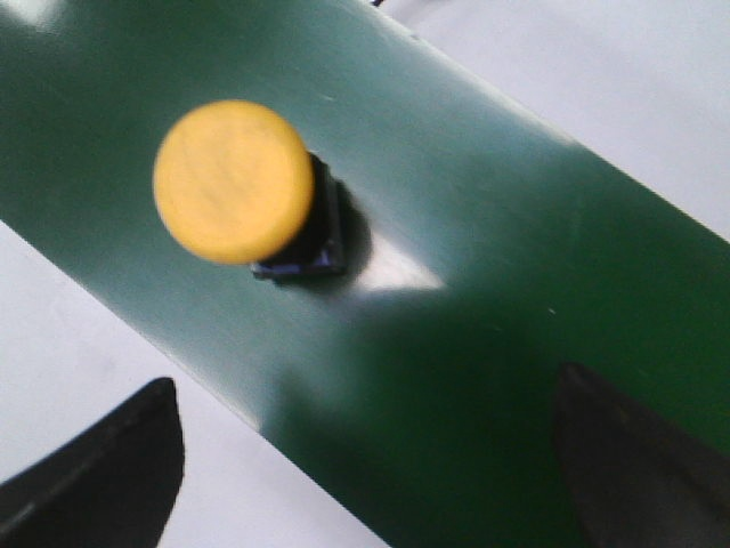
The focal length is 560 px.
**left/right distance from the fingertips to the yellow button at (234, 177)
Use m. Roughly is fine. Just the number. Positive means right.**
-0.03

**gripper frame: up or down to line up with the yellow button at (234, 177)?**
up

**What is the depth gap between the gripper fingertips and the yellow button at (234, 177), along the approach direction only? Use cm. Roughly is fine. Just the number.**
3

